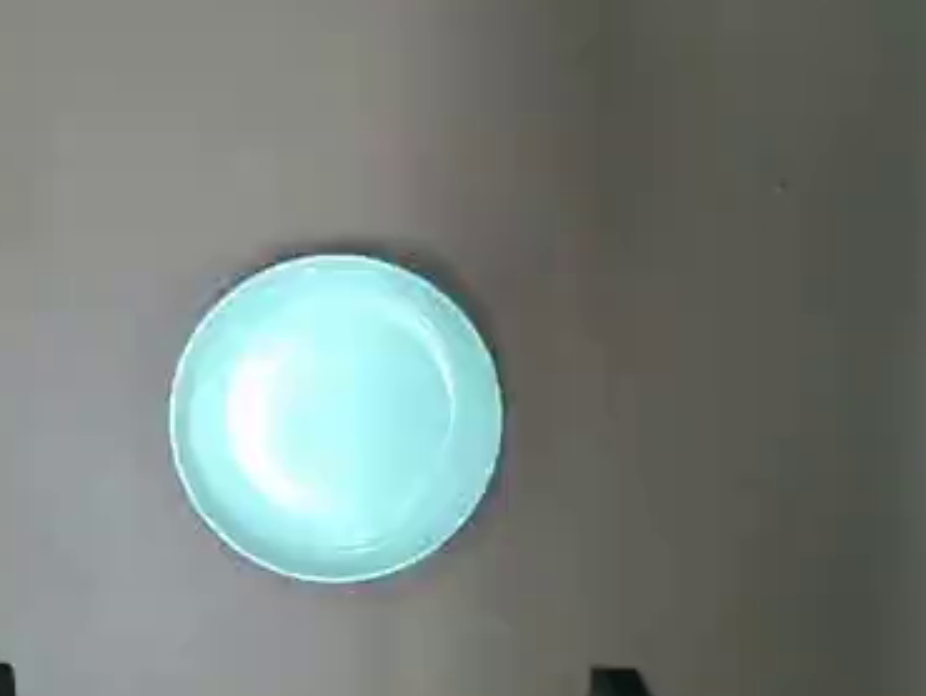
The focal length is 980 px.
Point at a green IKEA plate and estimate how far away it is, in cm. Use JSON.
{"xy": [336, 389], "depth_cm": 60.5}
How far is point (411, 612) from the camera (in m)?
0.622
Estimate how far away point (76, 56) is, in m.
0.586
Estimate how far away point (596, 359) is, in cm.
60.8
